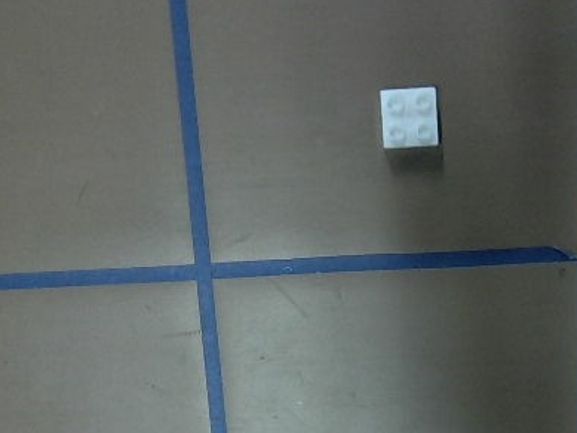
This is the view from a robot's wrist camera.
The white block is approximately 0.031 m in width.
